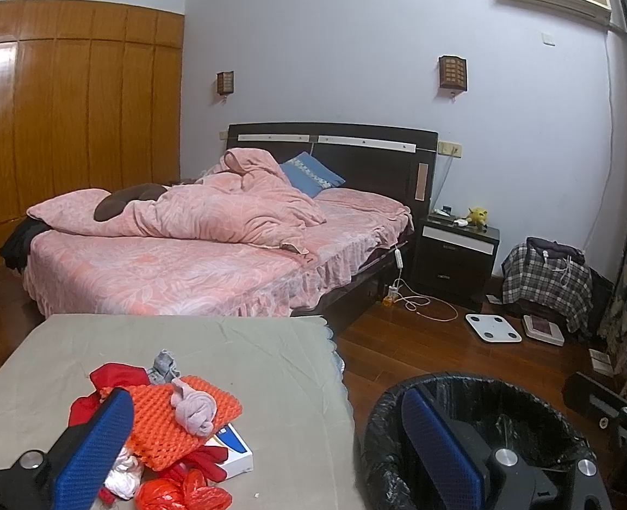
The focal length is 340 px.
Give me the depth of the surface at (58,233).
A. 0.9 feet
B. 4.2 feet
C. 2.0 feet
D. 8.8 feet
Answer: B. 4.2 feet
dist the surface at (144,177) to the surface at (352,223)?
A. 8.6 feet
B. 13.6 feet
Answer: A. 8.6 feet
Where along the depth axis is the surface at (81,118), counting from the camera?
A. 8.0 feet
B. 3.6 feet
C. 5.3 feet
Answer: A. 8.0 feet
